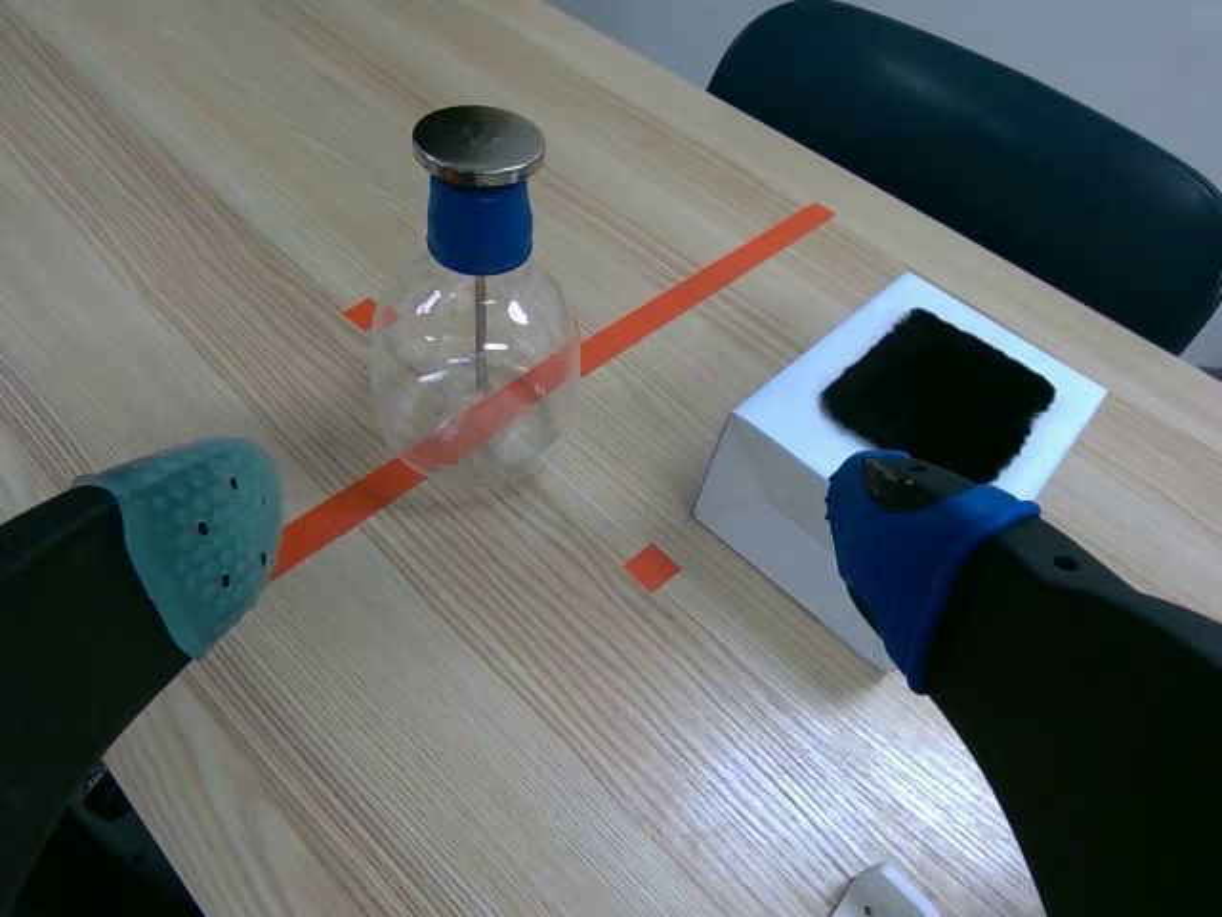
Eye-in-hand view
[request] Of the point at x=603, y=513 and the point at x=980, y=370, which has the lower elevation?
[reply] the point at x=603, y=513
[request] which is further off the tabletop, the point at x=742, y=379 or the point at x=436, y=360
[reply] the point at x=436, y=360
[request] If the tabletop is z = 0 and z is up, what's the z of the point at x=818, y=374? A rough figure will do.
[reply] roughly 78 mm
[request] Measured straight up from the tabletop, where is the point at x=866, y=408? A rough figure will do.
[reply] roughly 81 mm
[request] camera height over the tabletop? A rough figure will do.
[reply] roughly 298 mm
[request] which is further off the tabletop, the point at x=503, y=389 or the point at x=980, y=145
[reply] the point at x=503, y=389
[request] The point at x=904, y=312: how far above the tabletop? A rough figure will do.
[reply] roughly 78 mm
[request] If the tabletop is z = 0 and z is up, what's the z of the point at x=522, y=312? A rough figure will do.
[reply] roughly 93 mm
